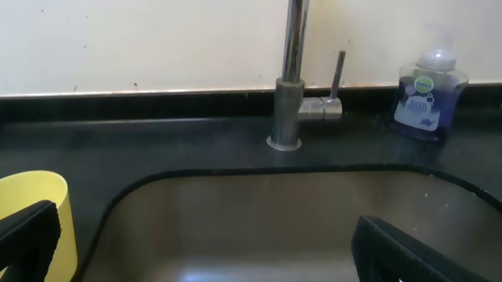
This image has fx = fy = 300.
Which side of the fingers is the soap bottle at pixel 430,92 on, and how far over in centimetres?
25.0 centimetres right.

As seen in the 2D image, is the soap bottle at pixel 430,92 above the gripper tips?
Yes.

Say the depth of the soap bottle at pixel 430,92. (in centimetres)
Its depth is about 36.0 centimetres.

